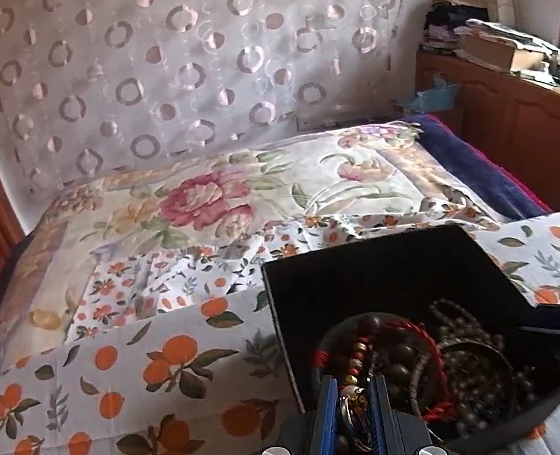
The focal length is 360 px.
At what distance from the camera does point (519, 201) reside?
2.626 ft

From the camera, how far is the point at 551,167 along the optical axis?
1.169 m

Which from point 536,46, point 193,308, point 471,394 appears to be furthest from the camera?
point 536,46

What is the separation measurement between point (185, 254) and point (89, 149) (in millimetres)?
1380

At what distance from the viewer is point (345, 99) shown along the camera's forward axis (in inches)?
77.13

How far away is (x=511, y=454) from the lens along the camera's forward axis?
0.428 feet

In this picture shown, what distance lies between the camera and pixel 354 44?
1.800 m

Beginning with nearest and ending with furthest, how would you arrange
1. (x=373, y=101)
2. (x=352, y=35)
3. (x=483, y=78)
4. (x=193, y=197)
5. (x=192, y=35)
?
(x=193, y=197), (x=483, y=78), (x=192, y=35), (x=352, y=35), (x=373, y=101)

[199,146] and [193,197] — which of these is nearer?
[193,197]

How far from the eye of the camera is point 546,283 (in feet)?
0.742

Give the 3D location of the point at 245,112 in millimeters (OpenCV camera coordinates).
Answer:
(-209, -637, 1913)

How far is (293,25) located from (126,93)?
0.913m

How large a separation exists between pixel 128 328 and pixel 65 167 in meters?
1.918

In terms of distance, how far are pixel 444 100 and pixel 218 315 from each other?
1.769 metres

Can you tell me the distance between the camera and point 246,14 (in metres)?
1.625

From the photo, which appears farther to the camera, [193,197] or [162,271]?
[193,197]

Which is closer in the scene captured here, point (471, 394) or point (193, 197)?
point (471, 394)

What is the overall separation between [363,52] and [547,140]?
1102 millimetres

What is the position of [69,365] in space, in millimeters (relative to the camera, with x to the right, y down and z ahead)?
(-172, 96, 234)

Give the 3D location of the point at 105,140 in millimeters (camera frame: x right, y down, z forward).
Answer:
(-966, -504, 1769)

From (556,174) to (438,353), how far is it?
1.469 meters

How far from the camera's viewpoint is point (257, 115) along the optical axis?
6.357 ft

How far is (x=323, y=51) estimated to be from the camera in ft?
5.922
